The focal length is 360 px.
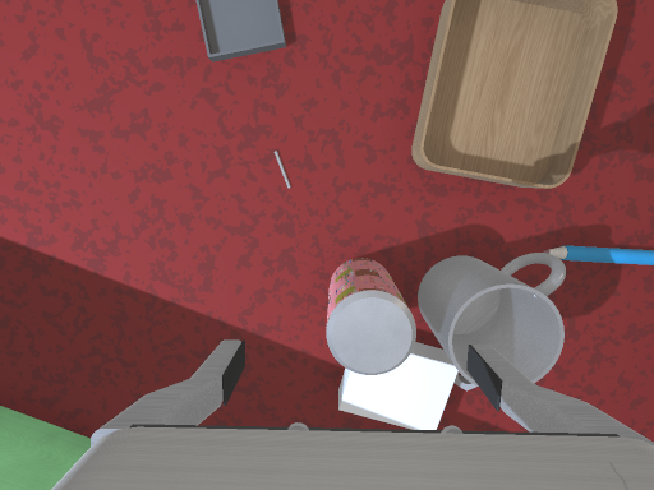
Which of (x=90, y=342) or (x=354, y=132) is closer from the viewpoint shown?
(x=354, y=132)

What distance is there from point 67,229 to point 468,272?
402mm

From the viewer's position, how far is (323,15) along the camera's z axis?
0.339 m

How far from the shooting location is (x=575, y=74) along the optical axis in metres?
0.335

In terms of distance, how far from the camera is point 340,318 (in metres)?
0.260

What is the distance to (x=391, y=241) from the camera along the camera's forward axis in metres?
0.373

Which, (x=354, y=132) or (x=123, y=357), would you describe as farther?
(x=123, y=357)

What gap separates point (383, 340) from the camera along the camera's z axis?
0.262 meters

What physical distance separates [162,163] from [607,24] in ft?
1.371

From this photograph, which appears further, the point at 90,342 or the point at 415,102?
the point at 90,342

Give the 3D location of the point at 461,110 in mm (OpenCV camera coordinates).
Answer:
(129, -129, 347)

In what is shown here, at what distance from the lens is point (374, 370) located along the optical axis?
0.874 feet

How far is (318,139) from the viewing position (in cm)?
35.8

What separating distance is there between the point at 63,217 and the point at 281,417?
1.043 feet

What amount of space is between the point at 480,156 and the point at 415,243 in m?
0.105

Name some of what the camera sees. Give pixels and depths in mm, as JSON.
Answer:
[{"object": "can", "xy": [368, 319], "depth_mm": 260}, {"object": "box", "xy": [403, 391], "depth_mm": 362}, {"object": "tray", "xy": [511, 88], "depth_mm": 342}, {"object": "marker", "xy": [603, 254], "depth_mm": 355}, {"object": "mug", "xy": [494, 313], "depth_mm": 379}]

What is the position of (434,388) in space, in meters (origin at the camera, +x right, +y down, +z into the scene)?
(0.107, 0.143, 0.361)

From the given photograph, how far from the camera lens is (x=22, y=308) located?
0.396 meters
